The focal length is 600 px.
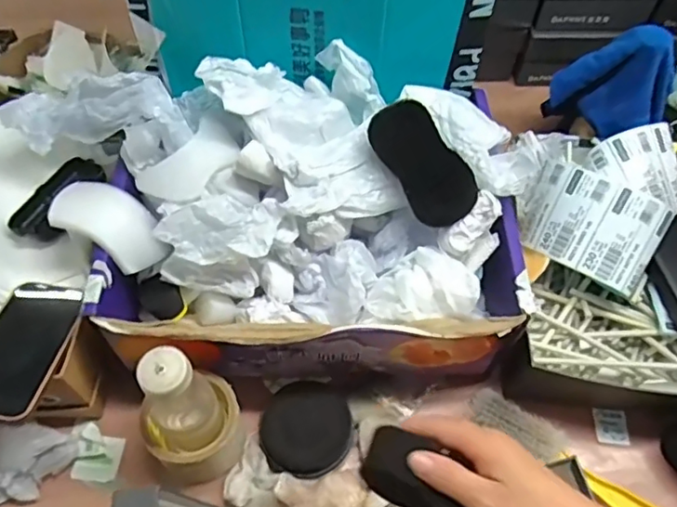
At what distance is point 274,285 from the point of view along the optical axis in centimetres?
59.8

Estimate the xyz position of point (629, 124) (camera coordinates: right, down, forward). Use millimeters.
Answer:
(347, -154, 709)

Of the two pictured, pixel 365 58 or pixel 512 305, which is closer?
pixel 512 305

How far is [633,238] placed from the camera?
0.60 m

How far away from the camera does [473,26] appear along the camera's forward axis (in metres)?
0.60

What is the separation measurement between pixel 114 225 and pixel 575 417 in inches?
20.16

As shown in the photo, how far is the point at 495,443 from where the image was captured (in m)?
0.40

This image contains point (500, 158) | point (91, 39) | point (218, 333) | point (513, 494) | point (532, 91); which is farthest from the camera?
point (532, 91)

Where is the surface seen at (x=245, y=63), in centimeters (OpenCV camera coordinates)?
(-9.4, -19.3, 60.3)

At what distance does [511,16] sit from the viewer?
2.738ft

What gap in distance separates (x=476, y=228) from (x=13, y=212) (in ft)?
1.56

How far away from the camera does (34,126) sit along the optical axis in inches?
23.26

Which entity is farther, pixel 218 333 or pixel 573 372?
pixel 573 372

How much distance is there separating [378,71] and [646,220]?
310mm

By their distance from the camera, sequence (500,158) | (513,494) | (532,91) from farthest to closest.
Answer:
(532,91) > (500,158) > (513,494)

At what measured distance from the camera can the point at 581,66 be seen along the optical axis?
729 millimetres

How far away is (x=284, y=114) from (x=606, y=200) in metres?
0.34

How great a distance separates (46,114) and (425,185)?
37.9cm

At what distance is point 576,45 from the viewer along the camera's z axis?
840 mm

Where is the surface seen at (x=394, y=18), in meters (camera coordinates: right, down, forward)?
(0.054, -0.226, 0.572)

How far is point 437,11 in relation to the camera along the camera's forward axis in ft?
1.90

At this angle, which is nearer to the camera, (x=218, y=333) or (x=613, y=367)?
(x=218, y=333)
